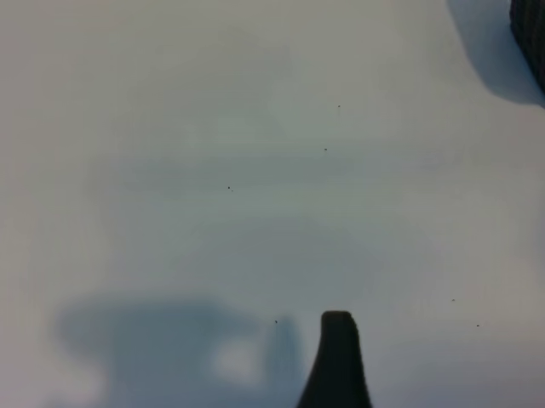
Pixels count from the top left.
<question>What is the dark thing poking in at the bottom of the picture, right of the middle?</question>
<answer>It looks like the tip of one of your gripper's fingers.</answer>
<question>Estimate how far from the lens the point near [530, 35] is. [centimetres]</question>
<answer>37.1</answer>
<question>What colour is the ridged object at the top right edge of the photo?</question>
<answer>It is black.</answer>
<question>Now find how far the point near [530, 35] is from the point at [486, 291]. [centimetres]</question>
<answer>22.3</answer>
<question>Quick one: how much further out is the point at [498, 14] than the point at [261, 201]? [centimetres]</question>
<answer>8.2</answer>
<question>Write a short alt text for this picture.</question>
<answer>A pale, mostly bare surface with a few tiny dark specks, soft shadows and dark objects at the edges.</answer>
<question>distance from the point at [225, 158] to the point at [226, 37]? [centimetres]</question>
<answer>12.4</answer>
